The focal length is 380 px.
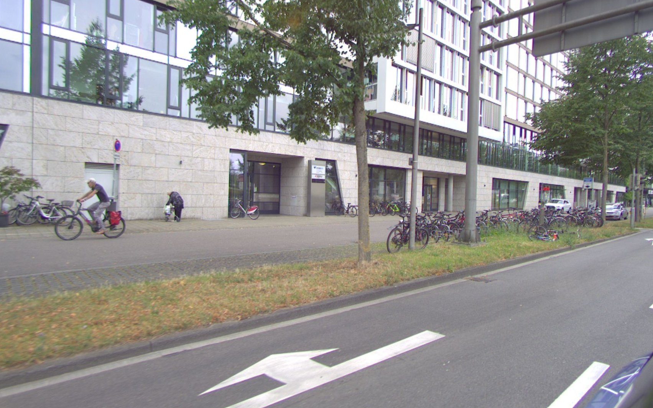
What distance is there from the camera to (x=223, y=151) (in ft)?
65.4

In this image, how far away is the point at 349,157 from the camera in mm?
26392

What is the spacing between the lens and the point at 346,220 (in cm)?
2132

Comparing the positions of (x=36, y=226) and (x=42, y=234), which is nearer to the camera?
(x=42, y=234)

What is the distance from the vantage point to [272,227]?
1664cm

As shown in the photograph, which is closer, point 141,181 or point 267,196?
point 141,181

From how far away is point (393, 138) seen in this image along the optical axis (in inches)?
1367

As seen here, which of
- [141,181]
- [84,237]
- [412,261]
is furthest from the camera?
[141,181]

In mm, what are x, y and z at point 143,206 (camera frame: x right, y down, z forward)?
(-8476, 117, 17246)

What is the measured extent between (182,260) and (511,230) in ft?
44.2

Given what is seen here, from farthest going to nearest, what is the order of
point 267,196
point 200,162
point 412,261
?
point 267,196 → point 200,162 → point 412,261

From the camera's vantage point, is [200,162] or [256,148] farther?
[256,148]

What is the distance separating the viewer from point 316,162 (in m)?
23.4

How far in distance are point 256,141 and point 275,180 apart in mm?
5096

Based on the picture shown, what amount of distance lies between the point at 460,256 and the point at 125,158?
14.6m

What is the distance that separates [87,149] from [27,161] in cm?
213

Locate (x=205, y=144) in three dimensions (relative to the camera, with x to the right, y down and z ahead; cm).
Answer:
(-622, -295, 1919)

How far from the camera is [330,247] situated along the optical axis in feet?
38.3

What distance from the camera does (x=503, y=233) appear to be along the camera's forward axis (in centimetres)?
1509

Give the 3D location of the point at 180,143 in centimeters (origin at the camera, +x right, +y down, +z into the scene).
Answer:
(-719, -285, 1835)

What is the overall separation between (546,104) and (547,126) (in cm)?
121

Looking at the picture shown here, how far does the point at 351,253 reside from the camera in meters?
9.78

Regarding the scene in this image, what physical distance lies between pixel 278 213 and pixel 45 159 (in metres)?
13.4
